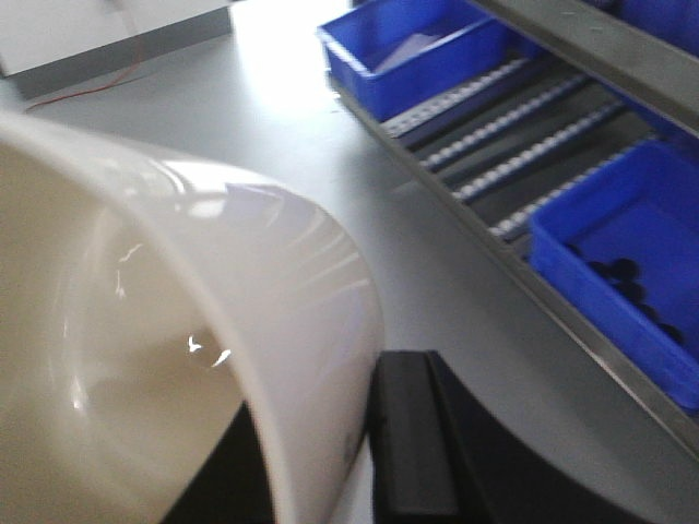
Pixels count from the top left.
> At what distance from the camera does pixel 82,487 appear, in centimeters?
Roughly 16 centimeters.
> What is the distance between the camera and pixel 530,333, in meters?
Roughly 1.21 meters from the viewpoint.
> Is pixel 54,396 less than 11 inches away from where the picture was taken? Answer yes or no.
yes
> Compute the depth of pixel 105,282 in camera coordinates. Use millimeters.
I'd estimate 168 millimeters.
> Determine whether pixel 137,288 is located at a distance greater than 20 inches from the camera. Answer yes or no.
no
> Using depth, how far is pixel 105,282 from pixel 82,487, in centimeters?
About 6 centimeters.
